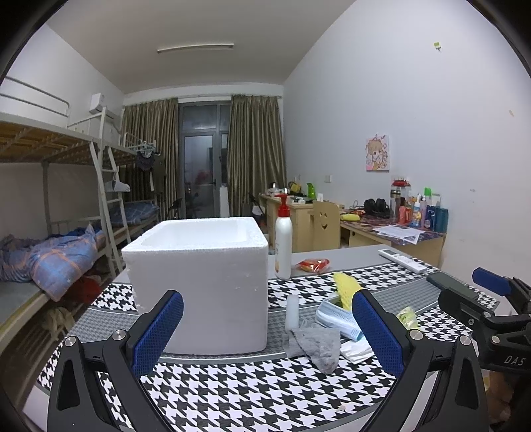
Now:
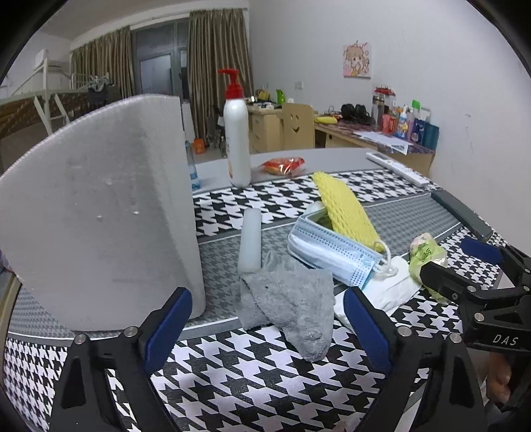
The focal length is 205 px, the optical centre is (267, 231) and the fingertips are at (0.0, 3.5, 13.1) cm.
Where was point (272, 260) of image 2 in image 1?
[306, 324]
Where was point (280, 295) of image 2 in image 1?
[311, 338]
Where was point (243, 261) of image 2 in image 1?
[288, 324]
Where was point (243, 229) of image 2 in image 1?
[287, 307]
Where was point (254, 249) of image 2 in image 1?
[295, 318]
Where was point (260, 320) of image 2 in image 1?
[298, 352]
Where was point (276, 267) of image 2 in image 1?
[308, 327]
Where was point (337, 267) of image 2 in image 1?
[343, 327]
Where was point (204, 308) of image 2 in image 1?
[265, 347]
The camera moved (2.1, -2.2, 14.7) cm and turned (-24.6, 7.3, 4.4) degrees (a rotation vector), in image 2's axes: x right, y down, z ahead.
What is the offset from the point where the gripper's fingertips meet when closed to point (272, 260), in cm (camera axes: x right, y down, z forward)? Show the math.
In image 1: (306, 324)
Lens distortion: too large to triangulate
Depth: about 19.0 cm
Right of the camera = (x - centre x) * depth / focal length = (272 - 267) * 19.0 / 205 = 0.5 cm
Down from the camera = (y - centre y) * depth / focal length = (260 - 231) * 19.0 / 205 = 2.7 cm
From the fingertips = (right, down, depth) - fingertips = (0.5, 2.7, 19.0) - (0.0, 3.5, 13.1) = (0.5, -0.8, 5.9) cm
If I closed now, would that point be between the fingertips? no
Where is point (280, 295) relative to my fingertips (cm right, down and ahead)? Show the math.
In image 1: (311, 338)
Lens distortion: too large to triangulate
Depth: about 14.5 cm
Right of the camera: about 0.9 cm
Down from the camera: about 4.7 cm
From the fingertips = (right, down, depth) - fingertips = (0.9, 4.7, 14.5) - (0.0, 3.5, 13.1) = (0.9, 1.2, 1.4) cm
If I closed now, would that point be between the fingertips? maybe
